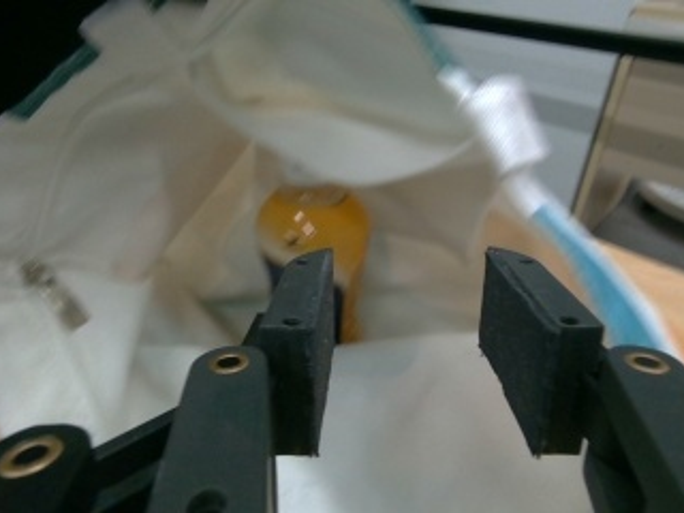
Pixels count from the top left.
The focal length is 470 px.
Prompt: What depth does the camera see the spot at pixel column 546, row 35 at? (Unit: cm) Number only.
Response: 97.7

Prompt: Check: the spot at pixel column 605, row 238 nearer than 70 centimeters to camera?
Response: No

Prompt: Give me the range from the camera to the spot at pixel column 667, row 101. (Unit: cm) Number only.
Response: 114.5

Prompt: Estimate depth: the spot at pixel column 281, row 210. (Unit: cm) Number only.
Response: 22.7

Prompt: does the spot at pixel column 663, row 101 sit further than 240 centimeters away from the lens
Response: No

